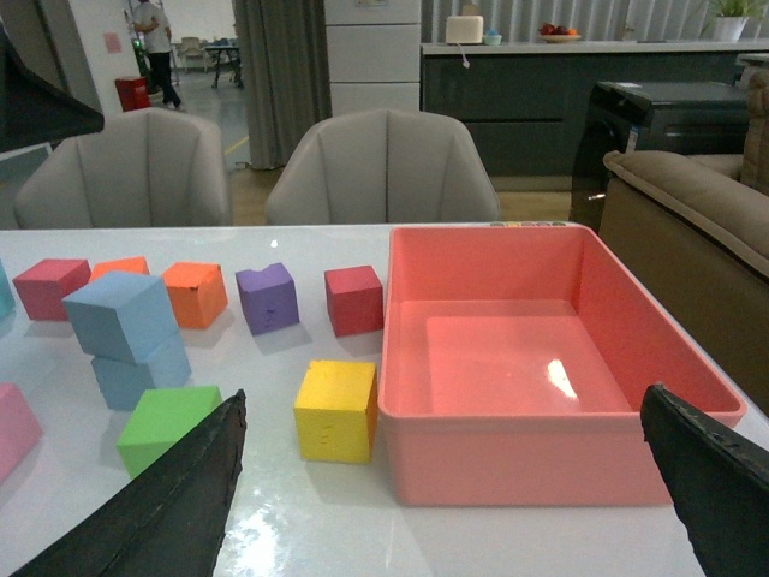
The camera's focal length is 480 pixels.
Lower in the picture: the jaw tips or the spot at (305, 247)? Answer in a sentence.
The jaw tips are lower in the picture.
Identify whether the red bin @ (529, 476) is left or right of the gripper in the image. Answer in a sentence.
With the gripper as reference, the red bin @ (529, 476) sits to the right.
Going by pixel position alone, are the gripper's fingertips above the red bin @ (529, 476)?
Yes.
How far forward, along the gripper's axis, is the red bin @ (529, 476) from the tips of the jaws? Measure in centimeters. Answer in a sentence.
Depth-wise, along the approach, the red bin @ (529, 476) lies in front of the fingers by 15.7 cm.
